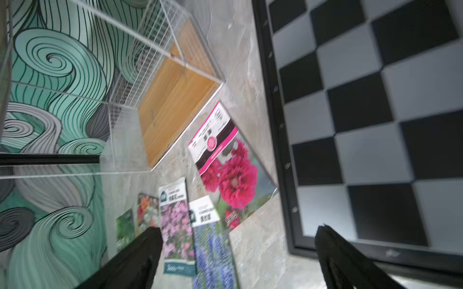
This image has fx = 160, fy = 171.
How far left/right must the TCP travel to sit in line with the black-framed chessboard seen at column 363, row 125?
[A] left 106 millimeters [B] right 106 millimeters
Answer: [B]
How deep is the black-framed chessboard relative to the fingertips, in the gripper's pointing direction?
[A] 41 millimeters [B] 66 millimeters [C] 107 millimeters [D] 174 millimeters
Answer: [B]
Is the red-flower bag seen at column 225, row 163 within a radius of 80 millimeters around the gripper fingertips?
[A] Yes [B] No
Answer: [B]
